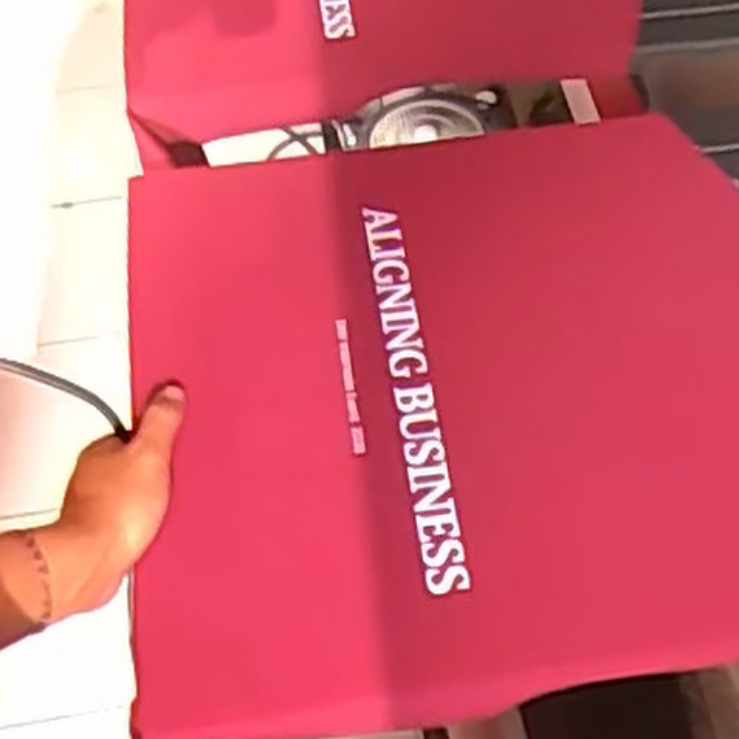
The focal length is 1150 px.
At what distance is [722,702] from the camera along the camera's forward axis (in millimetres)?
1485

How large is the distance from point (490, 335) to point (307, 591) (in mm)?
200

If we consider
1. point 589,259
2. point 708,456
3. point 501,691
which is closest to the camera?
point 501,691

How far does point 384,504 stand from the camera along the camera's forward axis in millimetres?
665

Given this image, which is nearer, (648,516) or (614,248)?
(648,516)

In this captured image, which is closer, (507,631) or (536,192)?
(507,631)

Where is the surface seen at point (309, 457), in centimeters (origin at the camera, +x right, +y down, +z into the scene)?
(-3.5, 5.2, 68.4)

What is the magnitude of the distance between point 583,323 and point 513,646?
21.4 centimetres

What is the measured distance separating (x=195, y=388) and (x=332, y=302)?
0.369ft

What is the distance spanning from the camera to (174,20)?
3.130ft

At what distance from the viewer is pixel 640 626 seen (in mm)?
600

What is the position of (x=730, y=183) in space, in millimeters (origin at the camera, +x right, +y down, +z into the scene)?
(256, -132, 799)

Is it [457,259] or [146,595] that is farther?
[457,259]

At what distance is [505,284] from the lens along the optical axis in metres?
0.740

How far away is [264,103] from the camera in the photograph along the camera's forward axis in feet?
2.963

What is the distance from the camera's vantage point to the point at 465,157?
81.3cm

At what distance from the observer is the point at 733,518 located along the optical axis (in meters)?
0.638

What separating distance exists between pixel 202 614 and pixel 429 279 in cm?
26.5

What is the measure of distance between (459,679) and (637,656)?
0.093m

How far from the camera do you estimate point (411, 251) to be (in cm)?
77.4

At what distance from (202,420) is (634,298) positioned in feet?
0.916

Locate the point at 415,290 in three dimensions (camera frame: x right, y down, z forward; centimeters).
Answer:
(3.1, -5.2, 75.7)

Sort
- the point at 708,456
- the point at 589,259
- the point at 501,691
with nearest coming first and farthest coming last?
the point at 501,691
the point at 708,456
the point at 589,259
